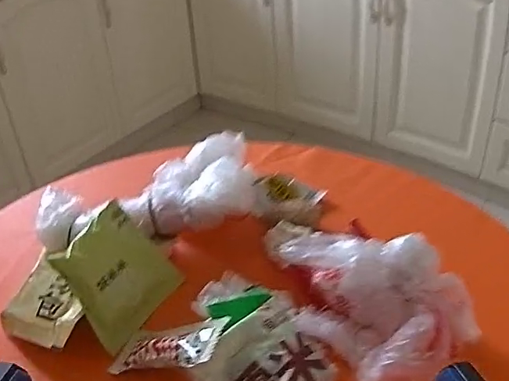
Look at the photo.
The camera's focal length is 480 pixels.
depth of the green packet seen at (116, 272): 32.2 cm
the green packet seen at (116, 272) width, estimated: 7.6 cm
